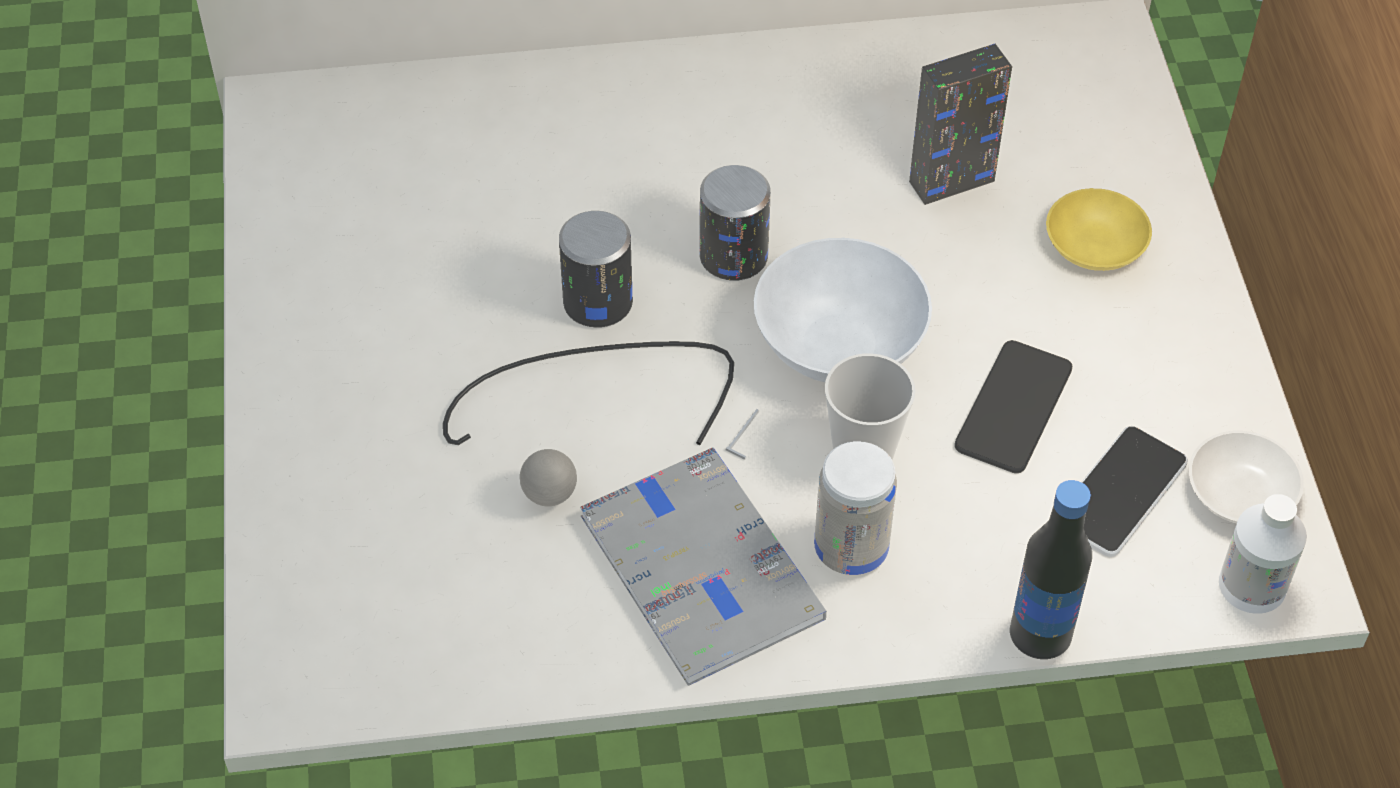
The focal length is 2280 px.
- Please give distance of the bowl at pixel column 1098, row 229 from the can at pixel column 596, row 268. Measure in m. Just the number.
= 0.57
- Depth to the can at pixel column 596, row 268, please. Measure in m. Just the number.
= 2.32
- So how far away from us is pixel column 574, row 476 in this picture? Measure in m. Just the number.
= 2.24
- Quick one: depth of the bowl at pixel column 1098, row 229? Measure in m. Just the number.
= 2.49
